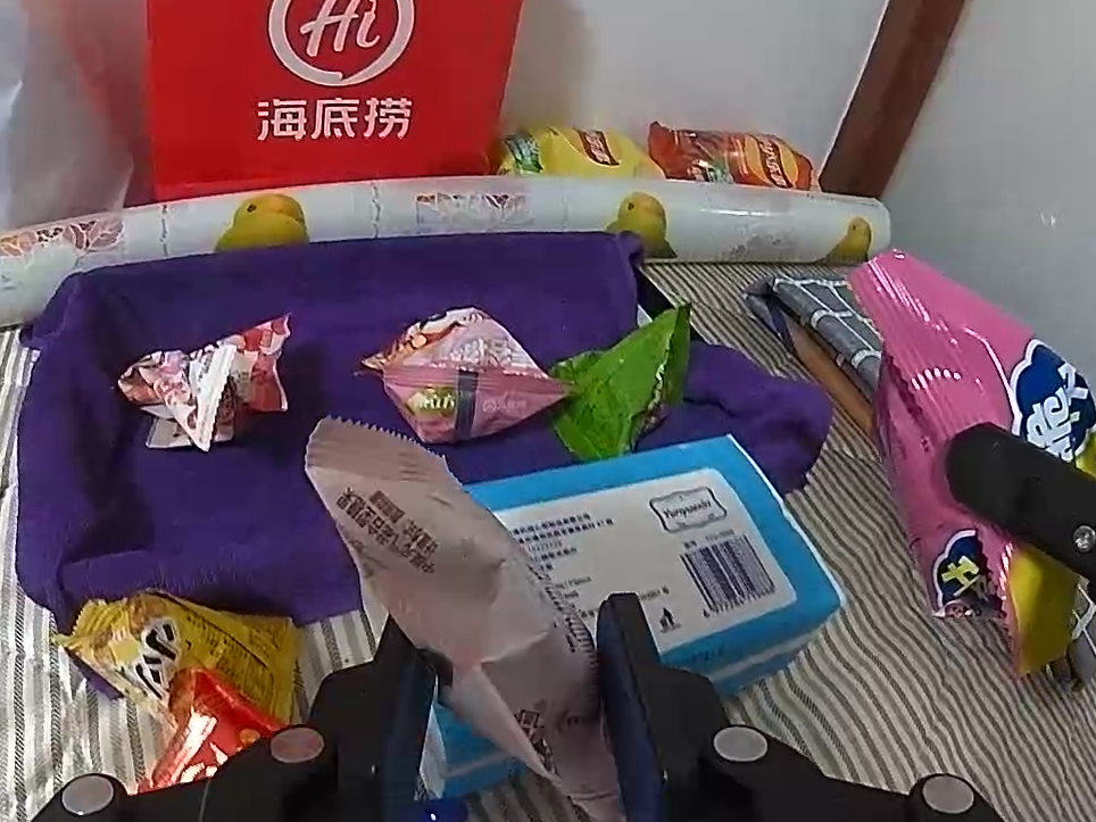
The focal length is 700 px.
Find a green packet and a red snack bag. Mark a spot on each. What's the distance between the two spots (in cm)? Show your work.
Green packet: at (624, 387), depth ~ 32.1 cm
Red snack bag: at (214, 720), depth ~ 17.1 cm
Difference in the image plane ~ 16.9 cm
Depth difference = 32.1 - 17.1 = 15.0 cm
Total distance = sqrt(difference in the image plane**2 + depth difference**2) = sqrt(16.9**2 + 15.0**2) = 22.6 cm
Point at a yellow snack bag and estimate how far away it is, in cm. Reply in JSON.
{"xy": [143, 638], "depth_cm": 17.1}
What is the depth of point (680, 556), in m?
0.230
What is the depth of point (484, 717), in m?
0.101
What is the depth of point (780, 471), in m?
0.320
